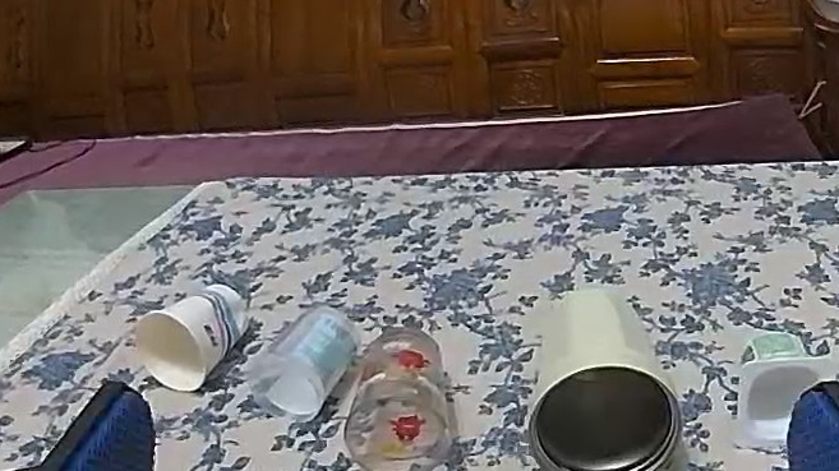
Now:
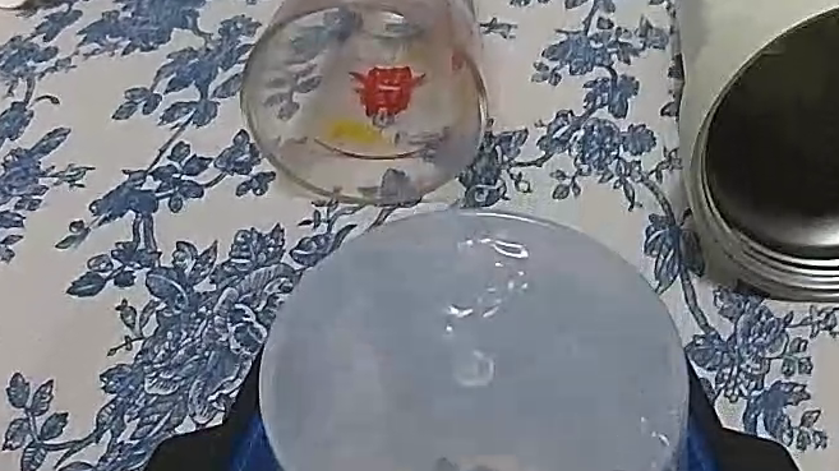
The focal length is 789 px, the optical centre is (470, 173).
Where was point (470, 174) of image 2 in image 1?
[449, 461]
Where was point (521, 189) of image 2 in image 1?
[473, 465]
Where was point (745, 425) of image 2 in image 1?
out of view
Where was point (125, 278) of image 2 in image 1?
out of view
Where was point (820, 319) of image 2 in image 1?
out of view
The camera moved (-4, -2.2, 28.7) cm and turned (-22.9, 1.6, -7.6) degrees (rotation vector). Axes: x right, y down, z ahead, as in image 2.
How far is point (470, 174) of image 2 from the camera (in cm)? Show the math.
In image 1: (449, 461)
Lens distortion: too large to triangulate
Estimated depth ≈ 23.7 cm
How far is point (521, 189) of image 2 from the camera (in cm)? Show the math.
In image 1: (473, 465)
Lens distortion: too large to triangulate
Estimated depth ≈ 23.3 cm
